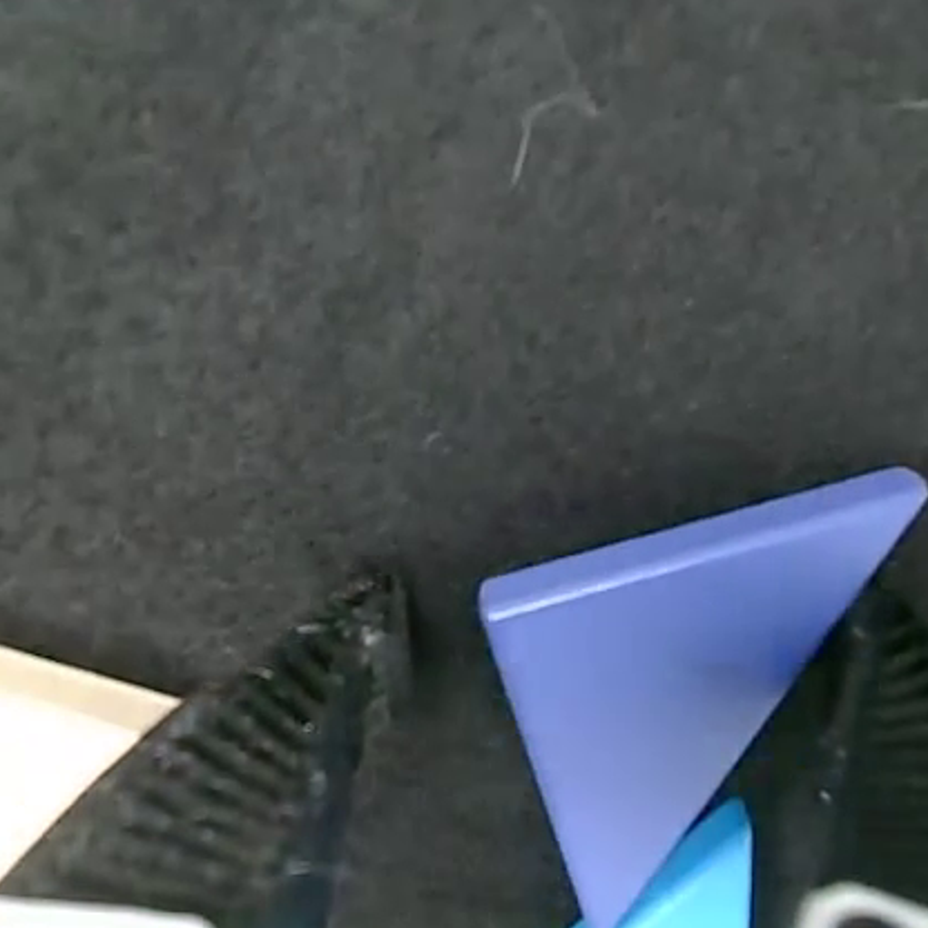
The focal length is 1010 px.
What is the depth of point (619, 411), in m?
0.11
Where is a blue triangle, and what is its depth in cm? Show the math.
Location: (654, 650)
Endpoints: (561, 560), (770, 713)
Size in pixels = sqrt((770 - 561)**2 + (713 - 560)**2) = 259 px
Real size ~ 2.9 cm
Depth = focal length * real size / size in pixels = 1010 * 2.9 / 259 = 11.3 cm
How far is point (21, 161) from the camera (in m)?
0.10
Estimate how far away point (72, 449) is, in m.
0.11
